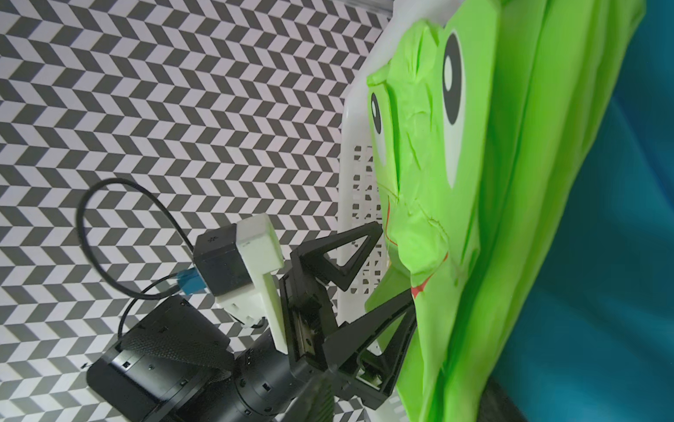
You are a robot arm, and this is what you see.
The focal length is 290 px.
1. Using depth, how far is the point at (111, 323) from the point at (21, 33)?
about 0.394 metres
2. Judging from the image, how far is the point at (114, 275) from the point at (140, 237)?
about 0.066 metres
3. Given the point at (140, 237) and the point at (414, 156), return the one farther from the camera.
the point at (140, 237)
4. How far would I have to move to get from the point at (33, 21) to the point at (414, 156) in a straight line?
about 0.541 metres
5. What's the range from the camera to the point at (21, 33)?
about 0.418 metres
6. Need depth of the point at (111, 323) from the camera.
about 0.510 metres
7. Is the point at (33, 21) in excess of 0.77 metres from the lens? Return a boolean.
false
